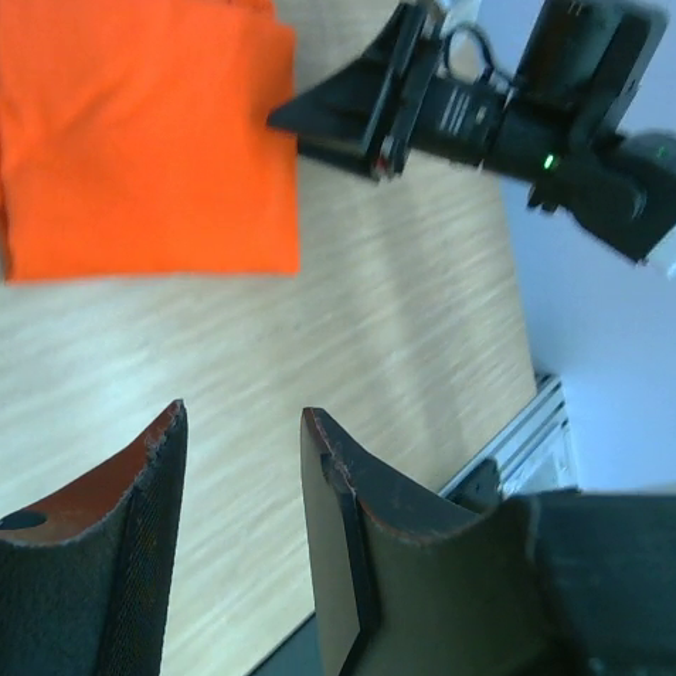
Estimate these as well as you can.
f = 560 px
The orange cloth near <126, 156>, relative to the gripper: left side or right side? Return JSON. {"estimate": "left"}
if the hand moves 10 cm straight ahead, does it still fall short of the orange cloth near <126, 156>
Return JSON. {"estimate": true}
